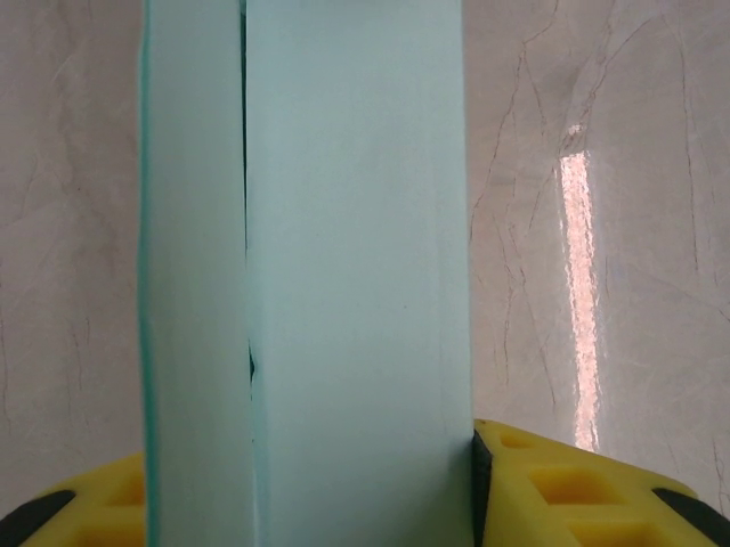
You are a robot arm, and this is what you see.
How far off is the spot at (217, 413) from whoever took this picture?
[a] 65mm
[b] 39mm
[a] 65mm
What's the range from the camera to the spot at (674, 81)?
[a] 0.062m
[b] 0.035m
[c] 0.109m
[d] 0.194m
[d] 0.194m
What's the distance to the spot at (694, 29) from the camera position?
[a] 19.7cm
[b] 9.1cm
[a] 19.7cm
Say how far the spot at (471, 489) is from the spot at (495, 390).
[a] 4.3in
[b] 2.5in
[a] 4.3in
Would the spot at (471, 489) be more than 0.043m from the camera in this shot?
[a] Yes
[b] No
[a] Yes
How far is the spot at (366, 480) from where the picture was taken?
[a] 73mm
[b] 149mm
[a] 73mm
